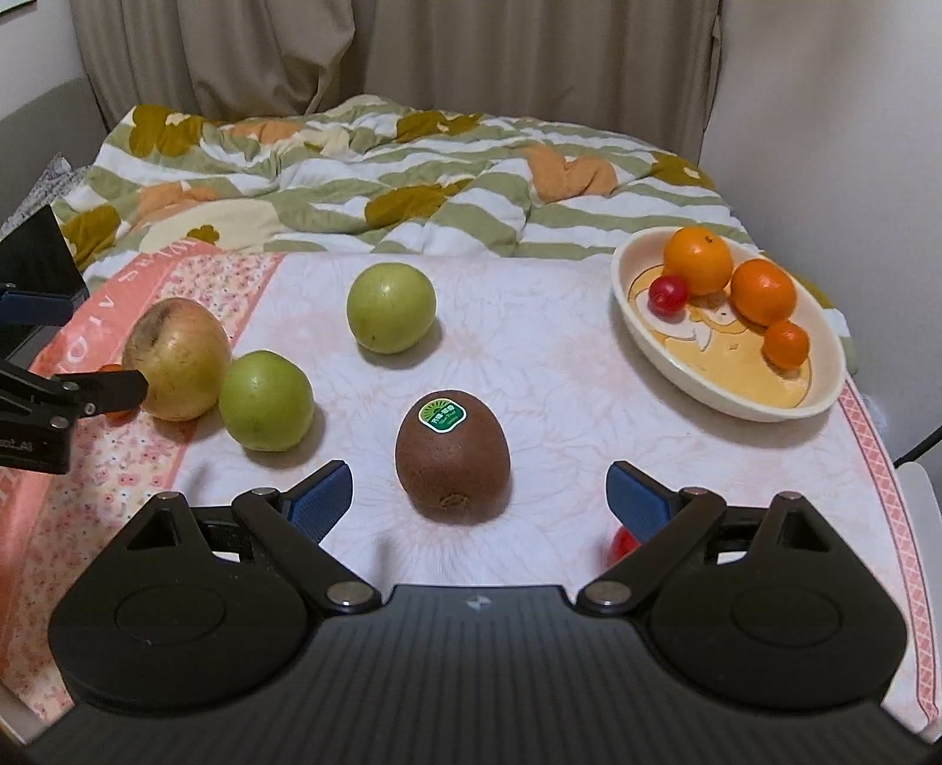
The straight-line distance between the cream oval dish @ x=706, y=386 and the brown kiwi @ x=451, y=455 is 14.5 centimetres.
